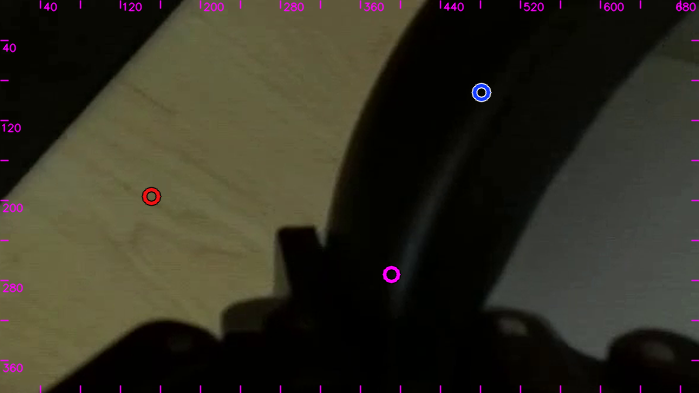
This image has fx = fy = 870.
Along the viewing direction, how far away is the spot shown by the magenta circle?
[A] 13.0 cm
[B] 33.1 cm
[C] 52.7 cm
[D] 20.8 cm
[A] 13.0 cm
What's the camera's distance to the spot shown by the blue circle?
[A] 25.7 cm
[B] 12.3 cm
[B] 12.3 cm
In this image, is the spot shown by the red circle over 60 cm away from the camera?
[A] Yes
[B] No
[B] No
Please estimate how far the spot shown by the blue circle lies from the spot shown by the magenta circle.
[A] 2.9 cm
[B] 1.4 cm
[A] 2.9 cm
